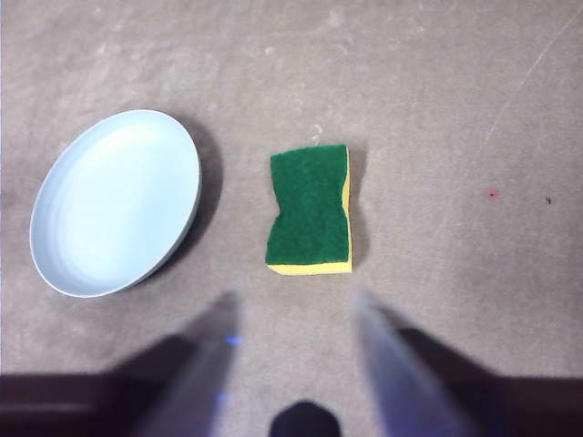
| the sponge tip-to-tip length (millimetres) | 104 |
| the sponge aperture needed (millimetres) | 57 |
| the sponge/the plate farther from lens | plate |
